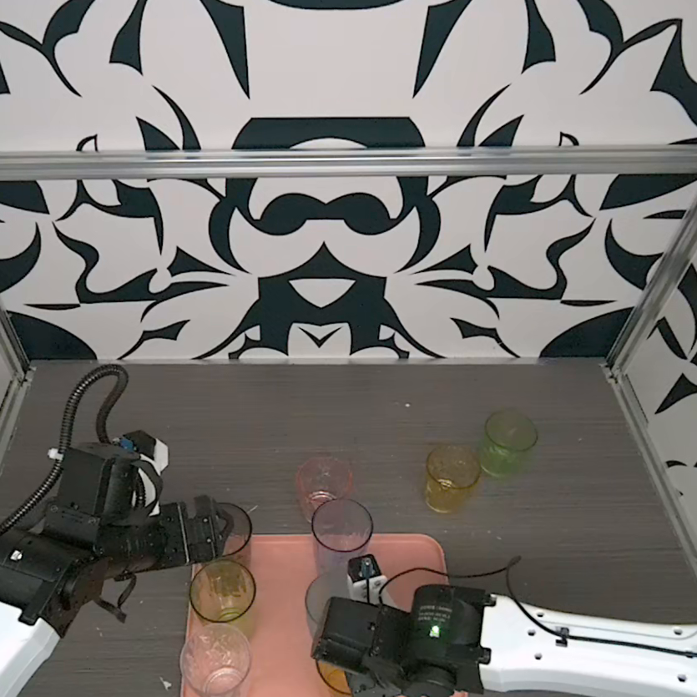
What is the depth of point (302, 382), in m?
1.244
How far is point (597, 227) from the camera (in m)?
1.073
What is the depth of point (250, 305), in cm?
119.0
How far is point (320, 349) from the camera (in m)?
1.275
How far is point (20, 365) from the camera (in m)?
1.255
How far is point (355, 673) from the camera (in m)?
0.583
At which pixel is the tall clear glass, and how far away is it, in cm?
(216, 668), 85.0 cm
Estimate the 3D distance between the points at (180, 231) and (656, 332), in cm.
89.3
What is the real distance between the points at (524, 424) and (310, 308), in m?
0.440
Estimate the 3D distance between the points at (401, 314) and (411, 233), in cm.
17.3
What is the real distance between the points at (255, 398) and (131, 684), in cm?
60.3
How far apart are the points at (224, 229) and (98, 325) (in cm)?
32.3
